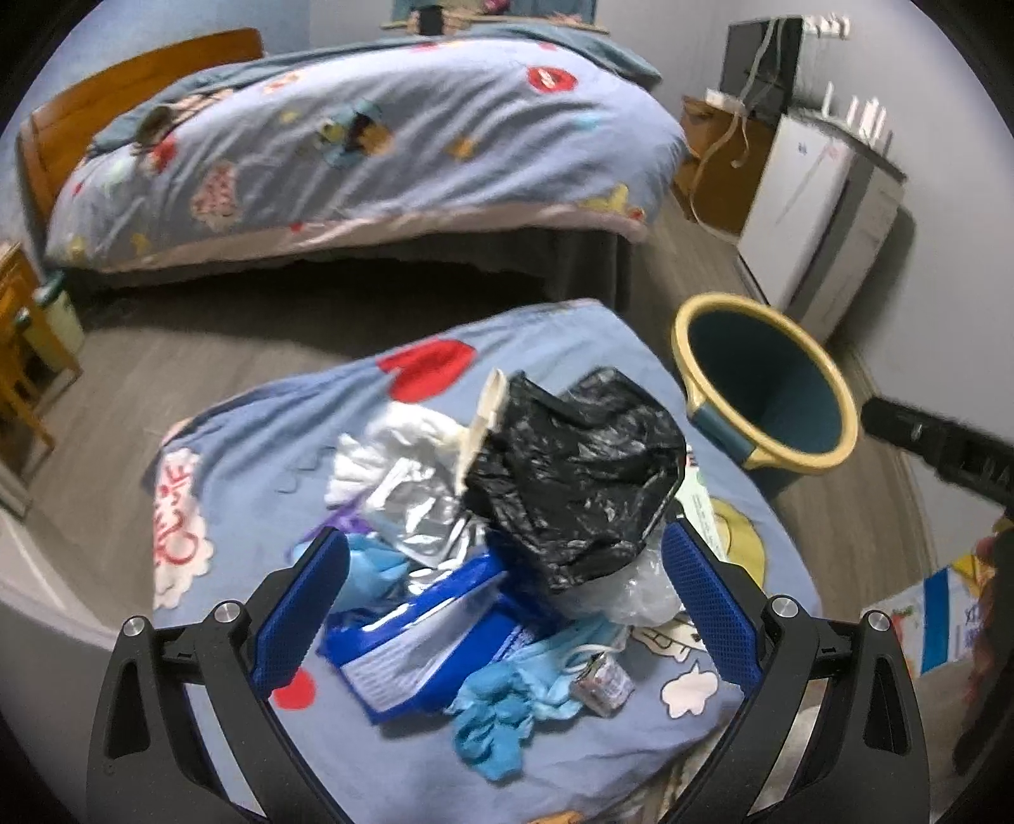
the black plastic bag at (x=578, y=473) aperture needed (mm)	103
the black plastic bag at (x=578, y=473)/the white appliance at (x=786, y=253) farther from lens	white appliance
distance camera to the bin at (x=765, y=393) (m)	0.485
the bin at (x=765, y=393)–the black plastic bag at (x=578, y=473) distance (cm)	44.2
